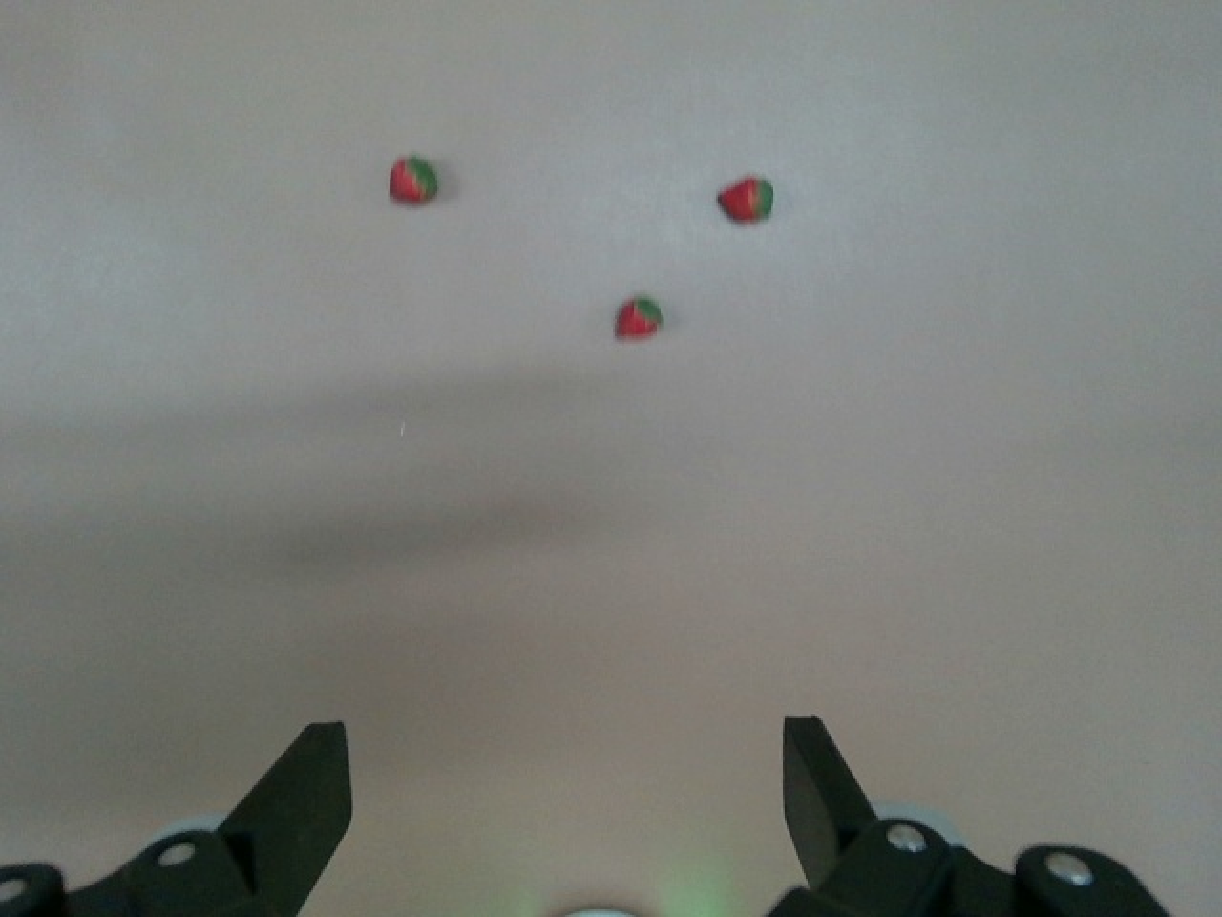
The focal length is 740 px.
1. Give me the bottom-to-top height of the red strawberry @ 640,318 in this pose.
17 mm
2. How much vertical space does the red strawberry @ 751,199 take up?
17 mm
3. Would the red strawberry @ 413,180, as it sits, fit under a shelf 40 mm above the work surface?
yes
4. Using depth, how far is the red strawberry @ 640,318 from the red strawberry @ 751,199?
116 mm
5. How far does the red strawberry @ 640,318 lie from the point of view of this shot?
553 mm
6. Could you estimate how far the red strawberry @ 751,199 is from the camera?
535 mm
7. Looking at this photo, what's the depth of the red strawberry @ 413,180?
528 mm
